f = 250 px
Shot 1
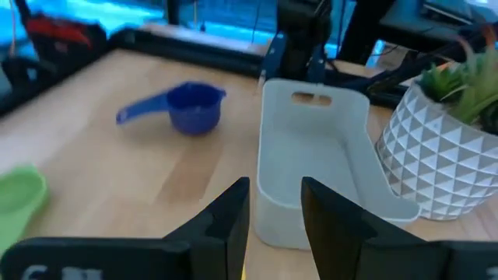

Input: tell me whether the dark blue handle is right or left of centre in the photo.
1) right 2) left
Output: 2)
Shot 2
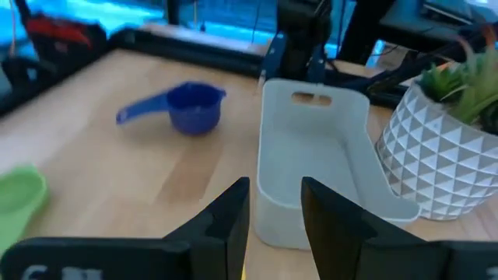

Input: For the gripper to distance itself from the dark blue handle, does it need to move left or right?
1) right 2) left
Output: 1)
